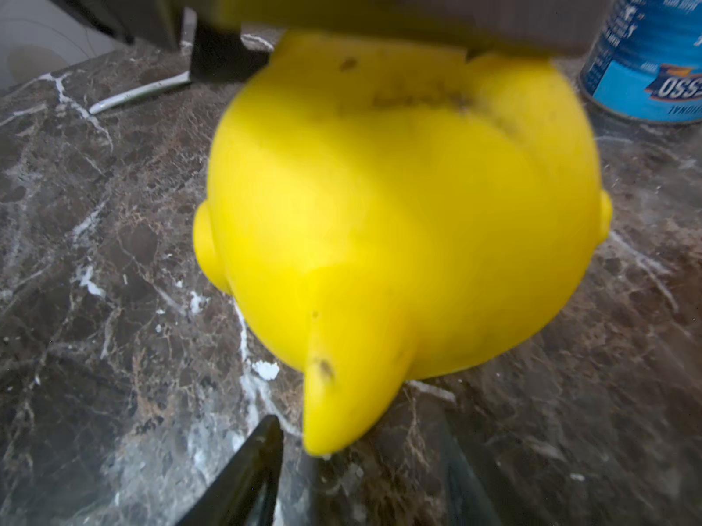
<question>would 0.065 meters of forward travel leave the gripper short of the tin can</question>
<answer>yes</answer>
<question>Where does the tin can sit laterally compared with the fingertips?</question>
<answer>0.172 meters right</answer>
